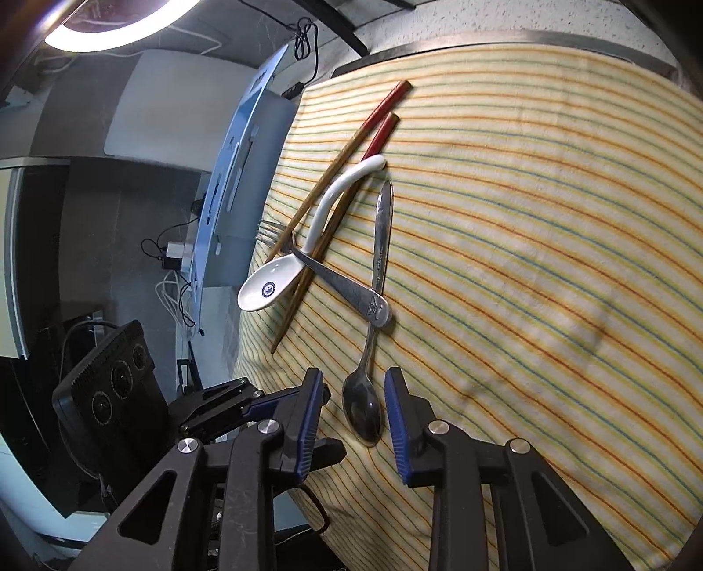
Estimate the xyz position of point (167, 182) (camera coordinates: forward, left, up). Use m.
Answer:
(0.656, 0.597, 0.395)

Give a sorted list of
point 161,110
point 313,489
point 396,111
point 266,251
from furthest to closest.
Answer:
point 161,110 > point 266,251 > point 313,489 > point 396,111

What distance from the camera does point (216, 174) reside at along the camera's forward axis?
37.0cm

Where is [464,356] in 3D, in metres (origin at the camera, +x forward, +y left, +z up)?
(0.112, -0.049, -0.022)

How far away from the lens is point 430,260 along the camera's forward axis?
12.8 cm

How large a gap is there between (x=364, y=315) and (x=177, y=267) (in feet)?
2.604

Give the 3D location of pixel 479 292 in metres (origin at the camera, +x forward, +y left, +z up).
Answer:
(0.108, -0.054, 0.006)

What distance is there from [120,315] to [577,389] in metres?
1.147

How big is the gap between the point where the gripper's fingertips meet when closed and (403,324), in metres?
0.038

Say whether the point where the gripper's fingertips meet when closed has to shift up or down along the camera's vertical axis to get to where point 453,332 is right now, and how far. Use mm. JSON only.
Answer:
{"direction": "up", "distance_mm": 24}

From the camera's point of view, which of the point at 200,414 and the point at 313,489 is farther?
the point at 313,489

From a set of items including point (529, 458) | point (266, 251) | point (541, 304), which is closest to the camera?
point (529, 458)

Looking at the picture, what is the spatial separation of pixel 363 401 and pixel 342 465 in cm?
5.9

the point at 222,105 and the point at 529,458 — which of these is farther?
the point at 222,105

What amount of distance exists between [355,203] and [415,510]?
19.3 centimetres

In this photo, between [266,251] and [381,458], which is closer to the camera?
[381,458]

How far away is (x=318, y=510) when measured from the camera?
18.6 centimetres

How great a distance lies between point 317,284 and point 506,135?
0.159 metres

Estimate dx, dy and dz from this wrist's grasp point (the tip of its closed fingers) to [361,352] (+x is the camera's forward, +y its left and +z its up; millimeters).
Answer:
(33, -4, 9)

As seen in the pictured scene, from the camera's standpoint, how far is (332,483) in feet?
0.560

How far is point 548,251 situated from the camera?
0.085m

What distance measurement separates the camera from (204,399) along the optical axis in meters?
0.181

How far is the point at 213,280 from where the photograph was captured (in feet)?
1.002

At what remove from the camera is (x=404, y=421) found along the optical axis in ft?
0.261

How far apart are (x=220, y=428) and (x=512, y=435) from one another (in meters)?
0.177

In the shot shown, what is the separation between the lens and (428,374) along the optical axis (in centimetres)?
12.5

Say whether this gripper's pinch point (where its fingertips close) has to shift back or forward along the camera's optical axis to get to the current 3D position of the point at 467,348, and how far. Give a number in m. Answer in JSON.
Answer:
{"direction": "back", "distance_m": 0.018}
